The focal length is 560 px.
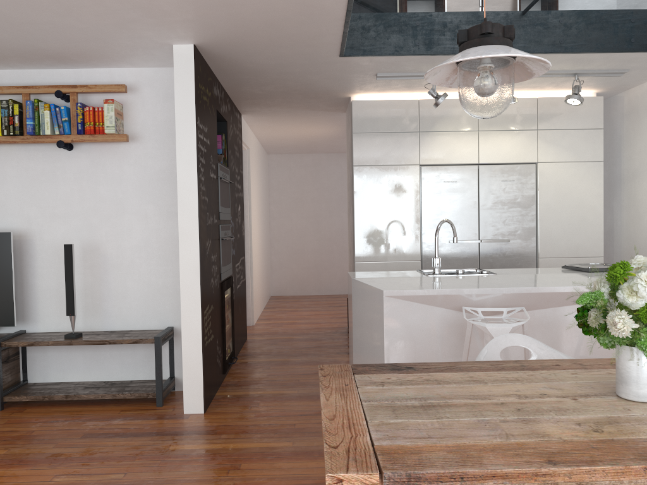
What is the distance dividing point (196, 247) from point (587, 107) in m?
3.93

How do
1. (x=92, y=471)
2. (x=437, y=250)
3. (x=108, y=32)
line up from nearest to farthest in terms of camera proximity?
(x=92, y=471) → (x=108, y=32) → (x=437, y=250)

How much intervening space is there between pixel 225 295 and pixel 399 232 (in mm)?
1738

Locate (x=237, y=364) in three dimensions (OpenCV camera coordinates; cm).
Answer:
(-79, 113, 516)

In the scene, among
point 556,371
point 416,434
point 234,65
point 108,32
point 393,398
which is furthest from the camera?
point 234,65

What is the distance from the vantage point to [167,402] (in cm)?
410

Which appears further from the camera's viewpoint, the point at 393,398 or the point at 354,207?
the point at 354,207

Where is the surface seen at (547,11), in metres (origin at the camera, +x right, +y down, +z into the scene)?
(1.63, -1.68, 4.08)

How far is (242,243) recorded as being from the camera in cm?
610

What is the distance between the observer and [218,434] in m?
3.46

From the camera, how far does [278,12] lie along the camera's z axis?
3224 mm

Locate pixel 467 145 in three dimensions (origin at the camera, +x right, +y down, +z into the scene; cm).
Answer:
(137, -92, 532)

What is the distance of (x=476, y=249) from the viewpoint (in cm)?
538

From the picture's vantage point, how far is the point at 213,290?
428 cm

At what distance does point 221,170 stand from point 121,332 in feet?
5.01

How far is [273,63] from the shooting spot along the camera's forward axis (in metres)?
4.24

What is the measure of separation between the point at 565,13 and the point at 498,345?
2677 millimetres

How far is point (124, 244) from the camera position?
14.2ft

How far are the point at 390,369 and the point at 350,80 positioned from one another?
326cm

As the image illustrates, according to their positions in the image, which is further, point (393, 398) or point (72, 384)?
point (72, 384)

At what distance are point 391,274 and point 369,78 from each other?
1.74 meters

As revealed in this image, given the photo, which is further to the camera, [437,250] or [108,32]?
[437,250]

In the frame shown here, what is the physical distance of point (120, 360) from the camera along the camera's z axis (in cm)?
437
